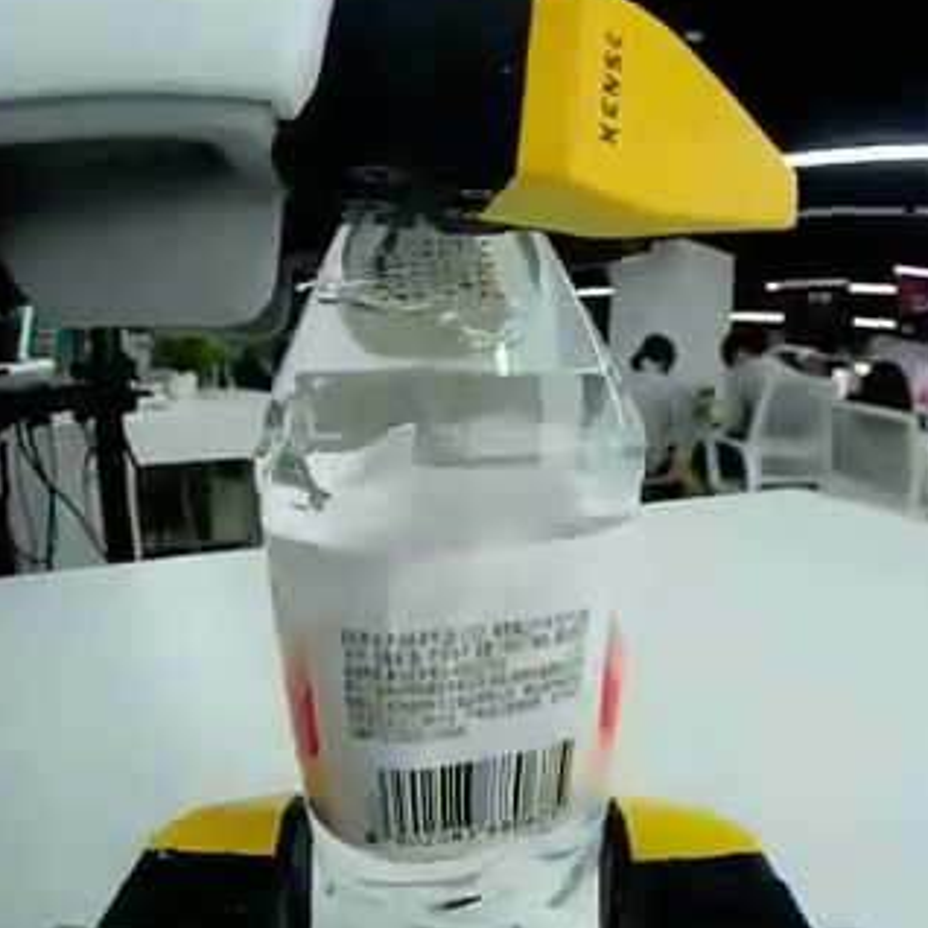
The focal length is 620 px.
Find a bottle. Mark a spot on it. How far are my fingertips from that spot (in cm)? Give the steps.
Where the fingertips would meet: pixel (495, 780), depth ~ 12.8 cm
Bottle: pixel (450, 450), depth ~ 7.3 cm
Ahead = object depth - fingertip depth = 7.3 - 12.8 = -5.5 cm
Right of the fingertips ~ -1.0 cm
Down from the fingertips ~ -6.4 cm
Straight-line distance = sqrt(ahead**2 + right**2 + down**2) = sqrt((-5.5)**2 + (-1.0)**2 + (-6.4)**2) = 8.5 cm
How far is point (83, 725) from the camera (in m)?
0.214
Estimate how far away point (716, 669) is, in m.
0.287
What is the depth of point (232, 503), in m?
2.165
